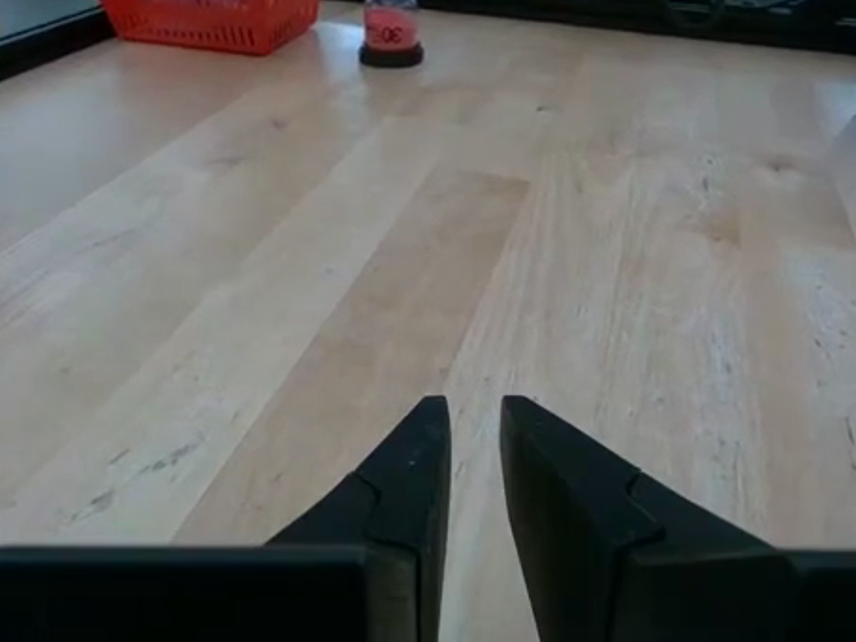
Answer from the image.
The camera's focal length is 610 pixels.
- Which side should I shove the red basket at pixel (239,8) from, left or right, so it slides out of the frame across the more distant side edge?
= left
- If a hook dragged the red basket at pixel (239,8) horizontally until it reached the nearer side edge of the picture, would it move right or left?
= left
